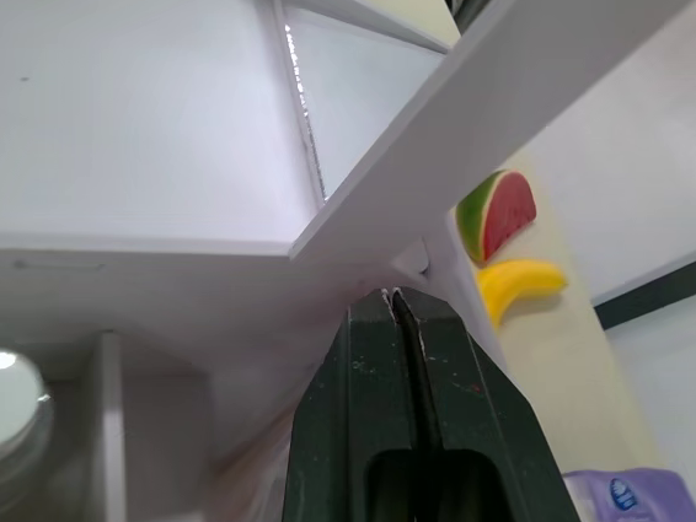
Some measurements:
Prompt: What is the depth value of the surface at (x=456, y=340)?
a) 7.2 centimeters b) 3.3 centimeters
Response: a

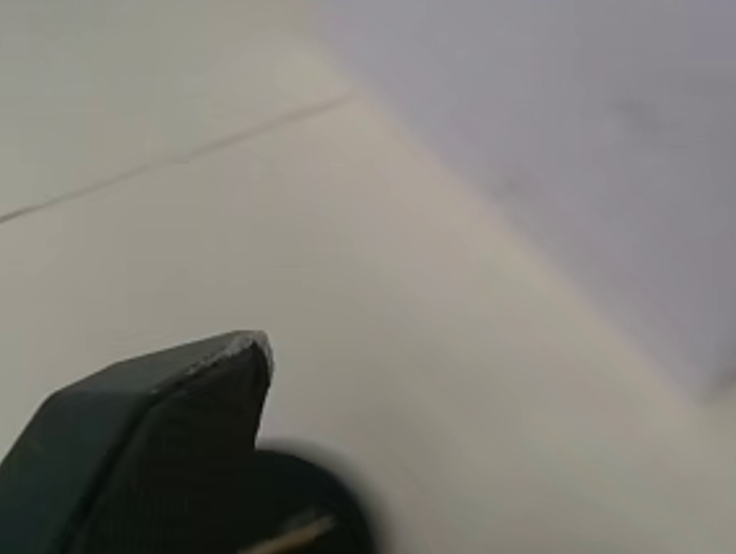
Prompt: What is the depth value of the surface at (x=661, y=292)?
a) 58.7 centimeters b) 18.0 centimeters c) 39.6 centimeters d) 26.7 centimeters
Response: d

